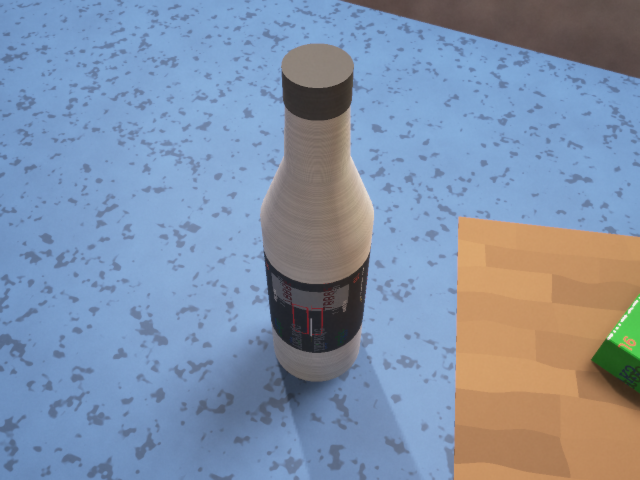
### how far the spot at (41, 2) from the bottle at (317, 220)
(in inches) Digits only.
22.2

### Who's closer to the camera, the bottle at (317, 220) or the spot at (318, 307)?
bottle at (317, 220)

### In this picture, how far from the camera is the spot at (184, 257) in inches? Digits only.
19.3

